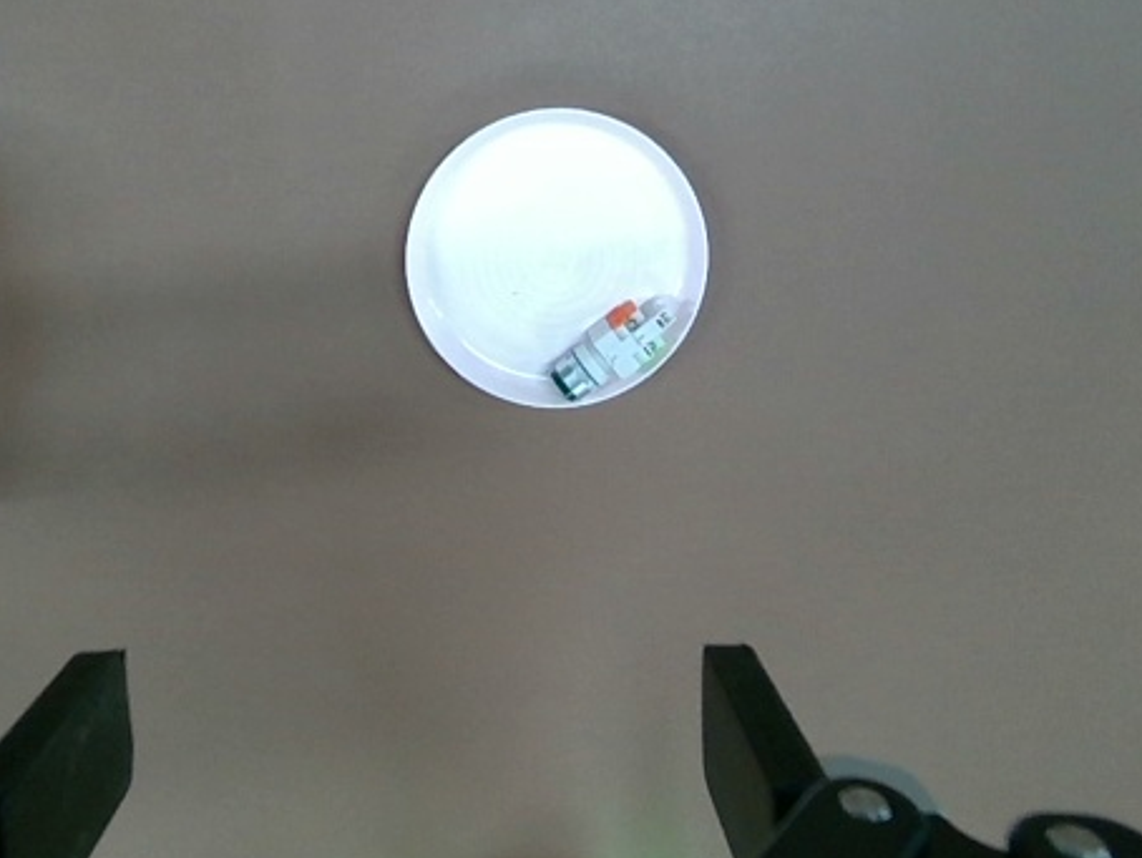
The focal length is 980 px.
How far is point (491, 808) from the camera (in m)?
0.69
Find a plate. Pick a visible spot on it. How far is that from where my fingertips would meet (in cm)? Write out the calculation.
Where the fingertips would meet: at (416, 665), depth ≈ 16.4 cm
Plate: at (557, 217), depth ≈ 60.6 cm
Ahead = object depth − fingertip depth = 60.6 − 16.4 = 44.2 cm
Right of the fingertips ≈ 5.8 cm
Down from the fingertips ≈ -11.8 cm
Distance = √(ahead² + right² + down²) = √(44.2² + 5.8² + (-11.8)²) = 46.1 cm
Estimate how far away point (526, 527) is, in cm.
64.7
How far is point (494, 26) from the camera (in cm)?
58.7
